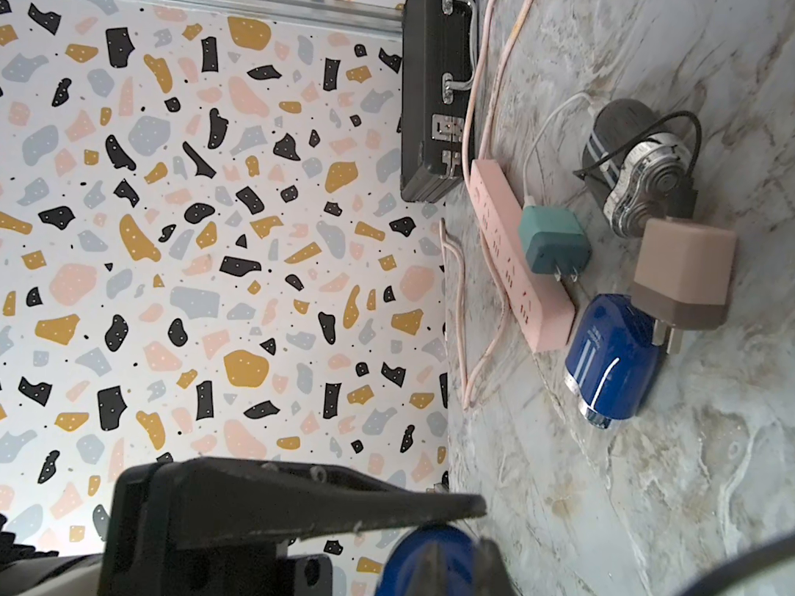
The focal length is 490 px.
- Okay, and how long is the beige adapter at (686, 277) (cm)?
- I'd guess 6.3 cm.
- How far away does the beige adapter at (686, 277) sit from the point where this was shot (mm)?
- It's 224 mm away.
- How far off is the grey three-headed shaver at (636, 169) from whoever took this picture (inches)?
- Roughly 9.9 in.
